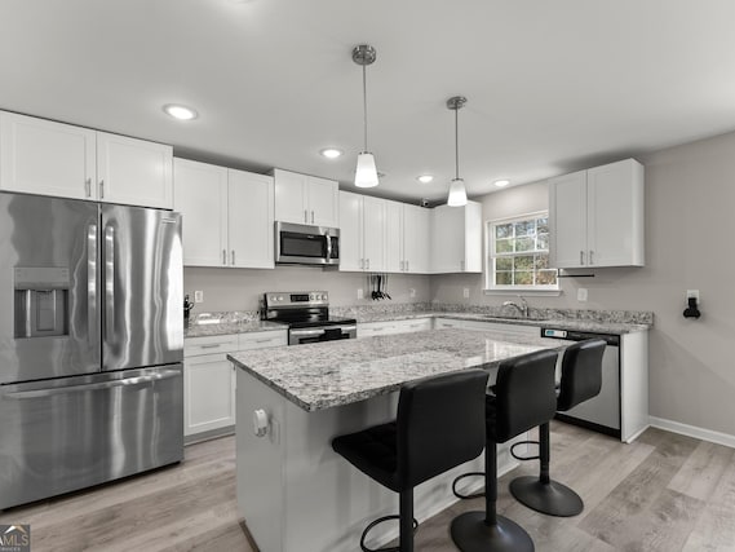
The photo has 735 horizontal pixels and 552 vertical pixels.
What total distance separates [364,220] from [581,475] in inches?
123

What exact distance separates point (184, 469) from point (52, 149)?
237 cm

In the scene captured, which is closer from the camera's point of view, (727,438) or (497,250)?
(727,438)

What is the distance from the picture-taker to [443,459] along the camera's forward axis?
133cm

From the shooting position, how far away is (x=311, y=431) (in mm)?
1522

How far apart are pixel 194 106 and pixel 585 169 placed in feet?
11.2

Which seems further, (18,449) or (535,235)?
(535,235)

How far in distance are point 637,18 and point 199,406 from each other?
359 centimetres

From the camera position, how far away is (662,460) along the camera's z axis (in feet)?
8.75

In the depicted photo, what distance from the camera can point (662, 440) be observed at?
3.02m

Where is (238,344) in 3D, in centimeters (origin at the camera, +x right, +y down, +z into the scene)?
(-110, 58, 310)

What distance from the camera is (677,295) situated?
10.5 feet

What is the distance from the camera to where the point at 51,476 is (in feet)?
6.94

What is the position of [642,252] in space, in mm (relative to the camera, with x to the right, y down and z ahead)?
(2470, -210, 3350)

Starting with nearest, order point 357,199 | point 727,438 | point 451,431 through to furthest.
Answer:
point 451,431
point 727,438
point 357,199

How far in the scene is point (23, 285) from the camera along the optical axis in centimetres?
205

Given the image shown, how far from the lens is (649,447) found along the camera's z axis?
287 cm

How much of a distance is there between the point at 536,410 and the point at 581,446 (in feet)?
5.28

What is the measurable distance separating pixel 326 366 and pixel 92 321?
1629 millimetres

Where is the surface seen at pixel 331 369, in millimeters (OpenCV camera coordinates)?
(-158, 400, 1582)

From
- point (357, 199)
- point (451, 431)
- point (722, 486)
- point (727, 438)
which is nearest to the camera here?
point (451, 431)

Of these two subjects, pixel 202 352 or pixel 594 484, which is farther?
pixel 202 352

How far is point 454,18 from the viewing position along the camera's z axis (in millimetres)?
1628
